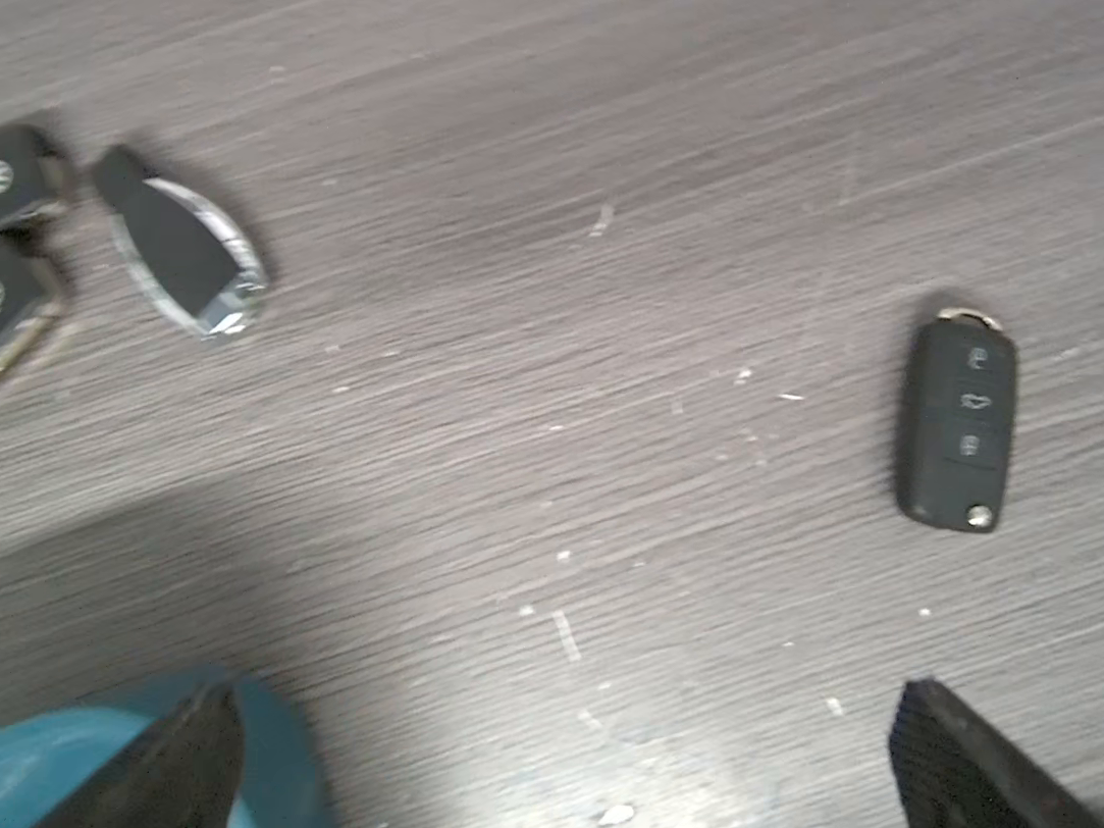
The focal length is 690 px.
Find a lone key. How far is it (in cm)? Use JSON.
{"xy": [956, 425], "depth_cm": 22.5}
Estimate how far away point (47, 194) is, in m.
0.24
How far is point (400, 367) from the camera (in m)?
0.25
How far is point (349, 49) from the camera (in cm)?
26.0
